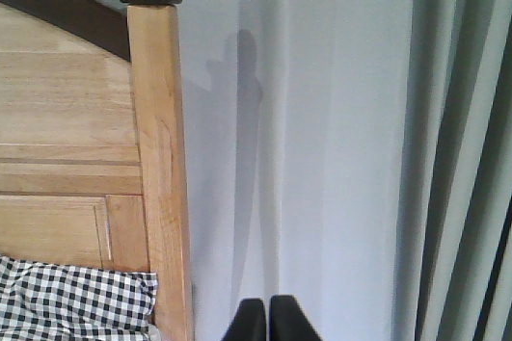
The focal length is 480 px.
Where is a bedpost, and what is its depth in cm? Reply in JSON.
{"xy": [152, 19], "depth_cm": 69.3}
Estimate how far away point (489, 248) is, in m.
1.03
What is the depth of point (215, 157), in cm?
91.7
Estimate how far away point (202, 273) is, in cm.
95.8
